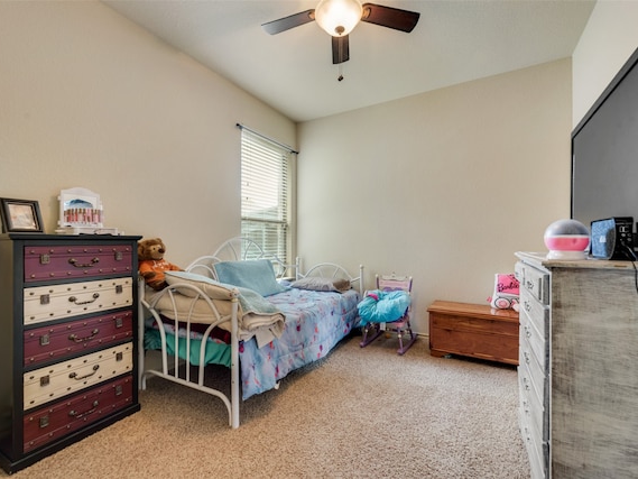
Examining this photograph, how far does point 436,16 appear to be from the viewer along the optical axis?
2.03m

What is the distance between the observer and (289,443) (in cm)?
158

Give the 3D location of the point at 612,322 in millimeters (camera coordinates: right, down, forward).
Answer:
(891, 251, 851)

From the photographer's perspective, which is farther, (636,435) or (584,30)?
(584,30)

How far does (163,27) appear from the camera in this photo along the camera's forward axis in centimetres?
227

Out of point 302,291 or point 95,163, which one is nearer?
point 95,163

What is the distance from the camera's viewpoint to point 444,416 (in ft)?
5.82

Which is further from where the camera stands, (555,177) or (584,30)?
(555,177)

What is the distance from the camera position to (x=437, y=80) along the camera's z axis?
9.48ft

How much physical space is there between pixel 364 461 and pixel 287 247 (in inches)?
110

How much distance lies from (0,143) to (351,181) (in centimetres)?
288

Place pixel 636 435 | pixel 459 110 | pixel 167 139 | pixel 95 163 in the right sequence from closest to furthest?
pixel 636 435, pixel 95 163, pixel 167 139, pixel 459 110

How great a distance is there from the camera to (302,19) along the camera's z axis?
6.04 feet

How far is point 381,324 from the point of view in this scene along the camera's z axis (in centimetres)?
306

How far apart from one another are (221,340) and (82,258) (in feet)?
2.86

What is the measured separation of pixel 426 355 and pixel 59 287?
275cm

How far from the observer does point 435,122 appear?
3.10 metres

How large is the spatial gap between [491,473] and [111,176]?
9.24 ft

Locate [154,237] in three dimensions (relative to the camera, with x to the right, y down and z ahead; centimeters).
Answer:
(-128, -2, 237)

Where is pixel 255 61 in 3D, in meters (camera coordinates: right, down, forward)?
(-0.56, -1.58, 2.66)

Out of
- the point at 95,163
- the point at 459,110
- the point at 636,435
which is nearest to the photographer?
the point at 636,435

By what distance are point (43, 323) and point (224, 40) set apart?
2259mm

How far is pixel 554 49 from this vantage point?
2.38m
